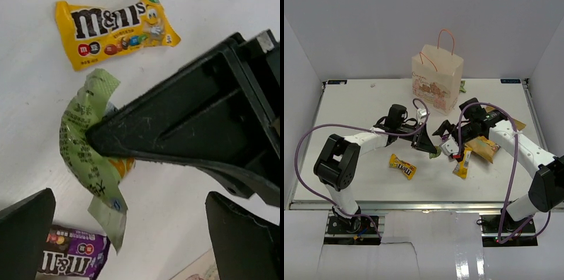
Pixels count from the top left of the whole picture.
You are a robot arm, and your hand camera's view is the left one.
Operator: L/R offset to the dark purple bar located at (74, 251) from the tips?
Robot: Left by 6.7 centimeters
Operator: What is the projected distance from the fingertips to the dark purple bar located at (74, 251) along the approach direction?
Robot: Roughly 3.7 centimeters
